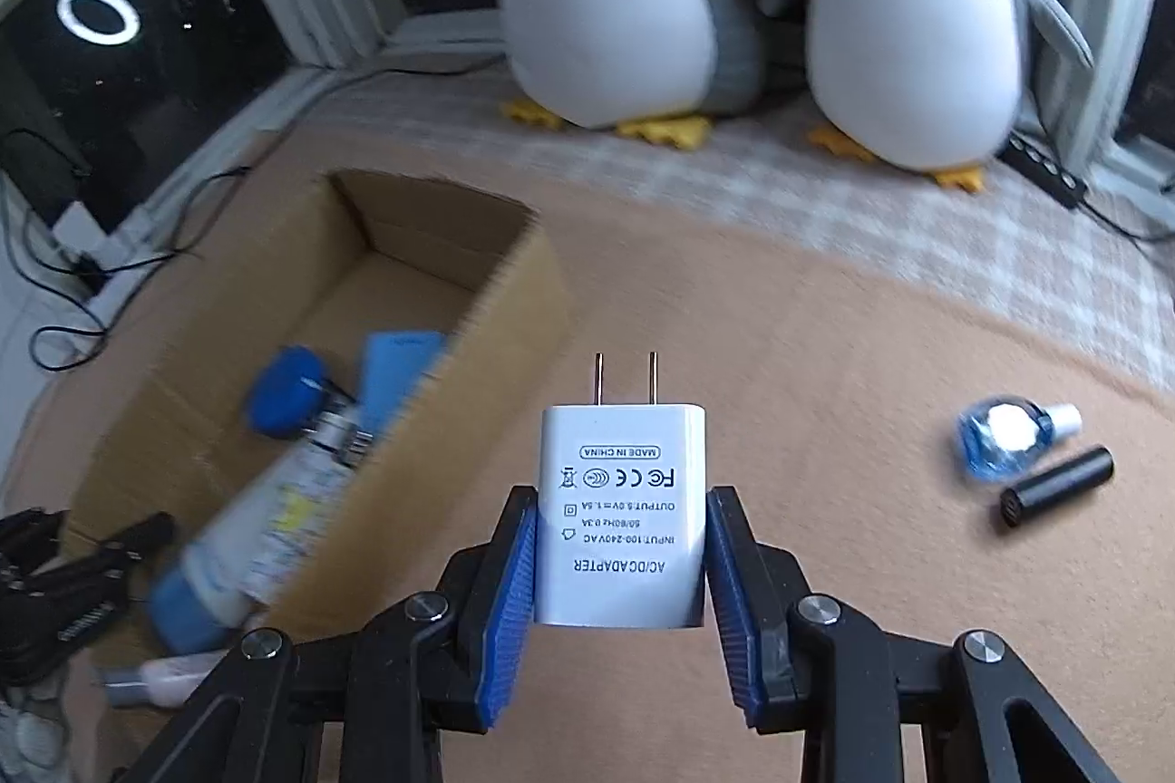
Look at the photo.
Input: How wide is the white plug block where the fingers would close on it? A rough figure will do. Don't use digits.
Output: thirty-two millimetres
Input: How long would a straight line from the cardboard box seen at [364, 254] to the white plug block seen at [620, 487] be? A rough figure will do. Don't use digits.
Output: two hundred sixty-nine millimetres
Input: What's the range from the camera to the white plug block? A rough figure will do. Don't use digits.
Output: one hundred seven millimetres
